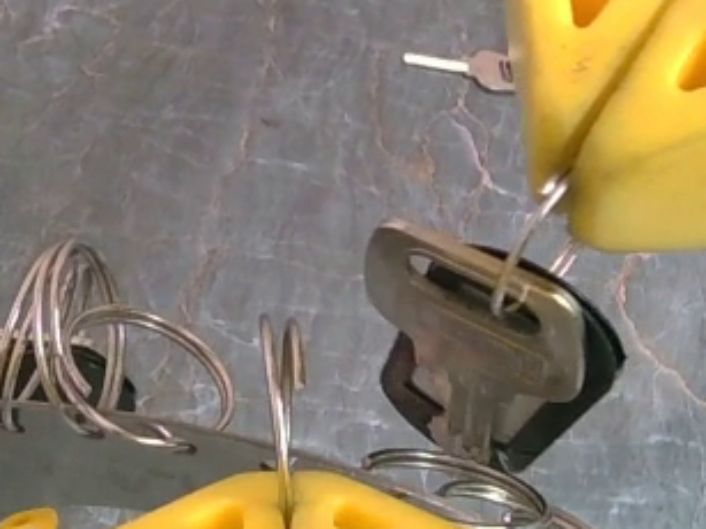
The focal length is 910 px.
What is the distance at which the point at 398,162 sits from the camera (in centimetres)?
36.4

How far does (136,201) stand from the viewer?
324 mm

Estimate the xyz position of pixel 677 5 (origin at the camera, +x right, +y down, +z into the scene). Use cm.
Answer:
(2.5, -2.0, 7.1)

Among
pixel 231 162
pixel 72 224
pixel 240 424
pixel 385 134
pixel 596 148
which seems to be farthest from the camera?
pixel 385 134

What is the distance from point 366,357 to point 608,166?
244mm

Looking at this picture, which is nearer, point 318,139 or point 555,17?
point 555,17

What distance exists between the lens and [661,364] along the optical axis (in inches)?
13.38

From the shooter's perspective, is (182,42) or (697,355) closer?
(697,355)

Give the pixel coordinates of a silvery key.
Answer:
(472, 332)

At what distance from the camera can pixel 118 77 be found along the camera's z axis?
1.159 feet

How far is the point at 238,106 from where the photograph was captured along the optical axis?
0.359 metres

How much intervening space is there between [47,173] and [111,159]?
0.079 ft

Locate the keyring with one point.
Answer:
[281,376]

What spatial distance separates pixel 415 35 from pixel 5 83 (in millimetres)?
181

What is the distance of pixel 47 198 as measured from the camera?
31.5cm

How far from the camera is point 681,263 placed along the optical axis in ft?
1.210

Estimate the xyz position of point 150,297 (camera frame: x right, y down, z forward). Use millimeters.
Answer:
(-69, 11, 305)

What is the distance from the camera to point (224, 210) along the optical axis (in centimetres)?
33.1

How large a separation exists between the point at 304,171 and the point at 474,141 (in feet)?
0.252
